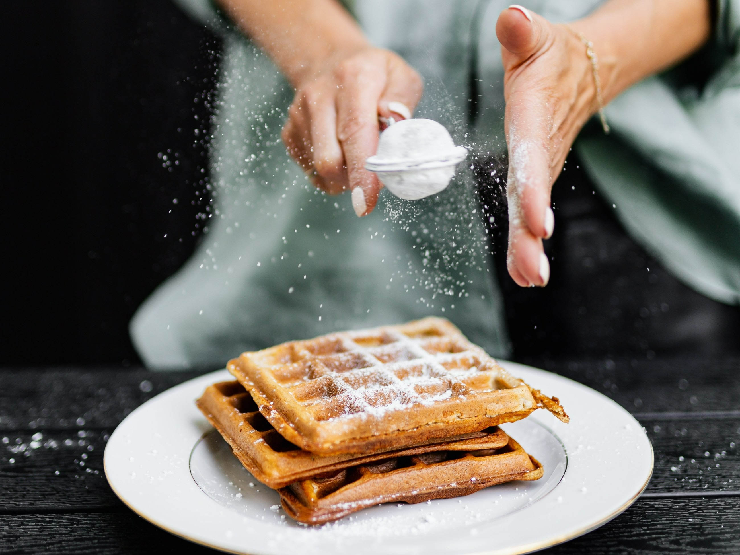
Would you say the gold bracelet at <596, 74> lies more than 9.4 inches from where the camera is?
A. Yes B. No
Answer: A
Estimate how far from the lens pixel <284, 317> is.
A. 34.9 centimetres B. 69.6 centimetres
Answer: B
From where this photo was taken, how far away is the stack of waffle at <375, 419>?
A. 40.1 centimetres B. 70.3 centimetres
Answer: A
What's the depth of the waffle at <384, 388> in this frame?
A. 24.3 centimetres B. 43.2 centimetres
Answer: B
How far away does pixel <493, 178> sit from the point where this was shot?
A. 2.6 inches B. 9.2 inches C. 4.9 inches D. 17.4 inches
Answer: D
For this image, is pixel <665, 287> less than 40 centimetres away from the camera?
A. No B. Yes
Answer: A
